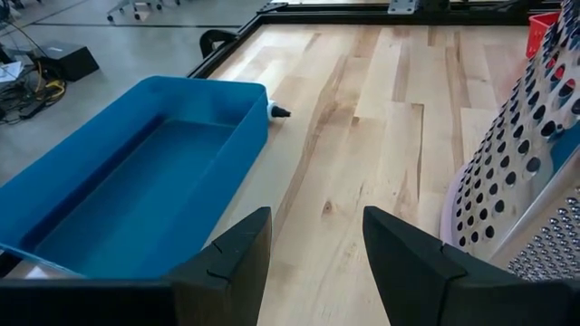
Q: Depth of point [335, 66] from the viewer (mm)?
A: About 495 mm from the camera.
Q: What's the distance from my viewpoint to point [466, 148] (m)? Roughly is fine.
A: 0.32 m or so.
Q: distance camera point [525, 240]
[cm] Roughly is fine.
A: The camera is 15 cm from point [525, 240].
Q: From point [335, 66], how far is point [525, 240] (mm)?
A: Looks like 404 mm.
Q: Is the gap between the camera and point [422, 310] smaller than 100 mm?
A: Yes
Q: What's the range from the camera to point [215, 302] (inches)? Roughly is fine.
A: I'd estimate 2 in.
